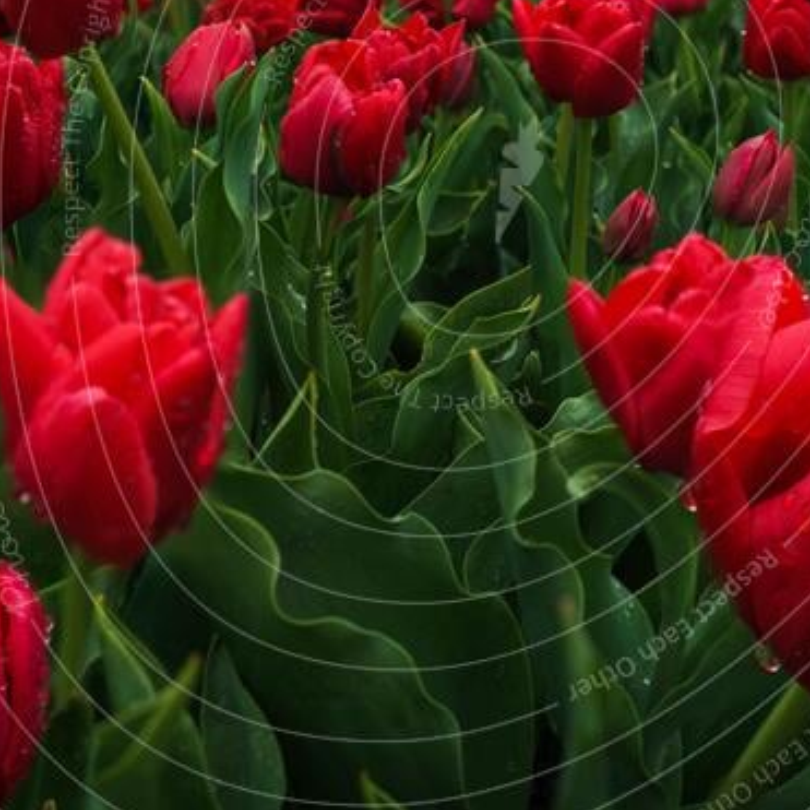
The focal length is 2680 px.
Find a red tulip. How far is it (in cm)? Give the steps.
Position in the image: (112, 394)
Endpoints: (99, 232), (125, 564)
Size in the image = √((125 − 99)² + (564 − 232)²) = 333 px
Physical size ≈ 6.8 cm
Depth = focal length × physical size ÷ size in the image = 2680 × 6.8 ÷ 333 = 54.7 cm
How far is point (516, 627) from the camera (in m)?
0.696
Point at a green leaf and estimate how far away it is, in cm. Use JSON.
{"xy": [245, 776], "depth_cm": 64.0}
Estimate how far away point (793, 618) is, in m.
0.559
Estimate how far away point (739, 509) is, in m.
0.558
